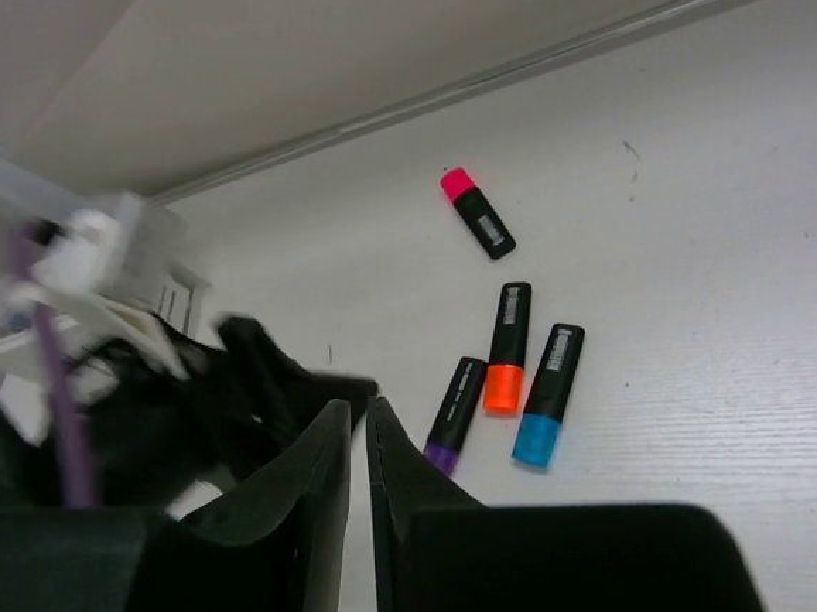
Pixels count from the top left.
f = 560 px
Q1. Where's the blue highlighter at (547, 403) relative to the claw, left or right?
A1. Right

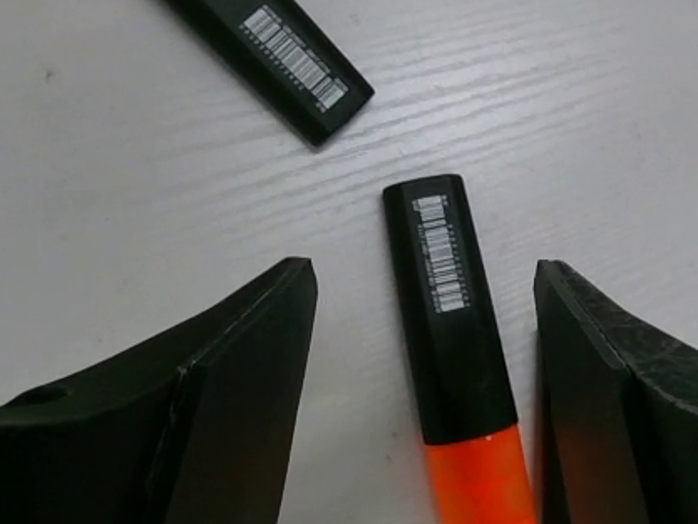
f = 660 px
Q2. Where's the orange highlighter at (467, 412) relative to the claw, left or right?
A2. Right

